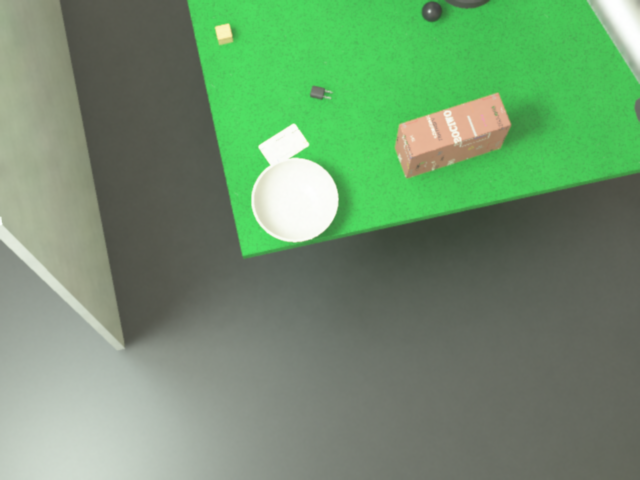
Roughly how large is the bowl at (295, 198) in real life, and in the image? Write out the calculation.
Actual span ~ 16.3 cm
Endpoints: (265, 229), (324, 170)
Apparent span = sqrt((324 - 265)**2 + (229 - 170)**2) = 83 px
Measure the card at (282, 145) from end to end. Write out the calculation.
Actual span ~ 8.4 cm
Endpoints: (266, 156), (301, 134)
Apparent span = sqrt((301 - 266)**2 + (156 - 134)**2) = 41 px
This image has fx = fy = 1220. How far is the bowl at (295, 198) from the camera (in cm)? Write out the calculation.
Depth = focal length * actual span / apparent span = 1220 * 16.3 / 83 = 239.6 cm
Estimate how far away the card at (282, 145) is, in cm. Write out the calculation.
Depth = focal length * actual span / apparent span = 1220 * 8.4 / 41 = 250.0 cm
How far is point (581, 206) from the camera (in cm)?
307.5
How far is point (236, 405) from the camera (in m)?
2.954
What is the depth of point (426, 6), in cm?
246.8
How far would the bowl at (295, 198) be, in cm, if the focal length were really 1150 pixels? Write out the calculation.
Depth = focal length * actual span / apparent span = 1150 * 16.3 / 83 = 225.8 cm
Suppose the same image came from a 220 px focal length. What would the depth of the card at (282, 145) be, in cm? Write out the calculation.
Depth = focal length * actual span / apparent span = 220 * 8.4 / 41 = 45.1 cm
